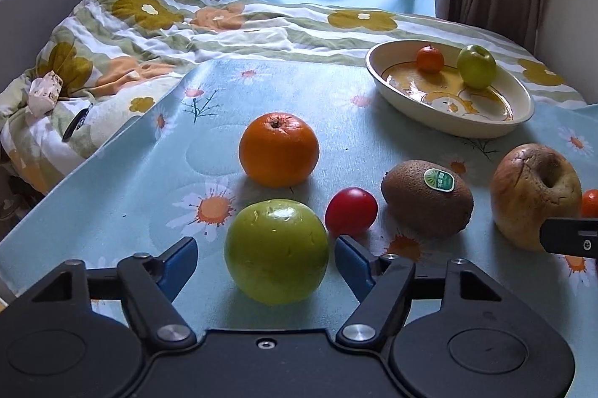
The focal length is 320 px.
(1) Please check if the large green apple seen at (276,252)'s width goes beyond 0.096 metres.
(1) Yes
(2) No
Solution: 2
(2) Depth estimate for the large green apple seen at (276,252), please.
(1) 0.128 metres
(2) 0.060 metres
Solution: 1
(3) What's the distance from my viewpoint to the daisy-print cloth seen at (169,178)?
(1) 0.245 metres
(2) 0.440 metres
Solution: 1
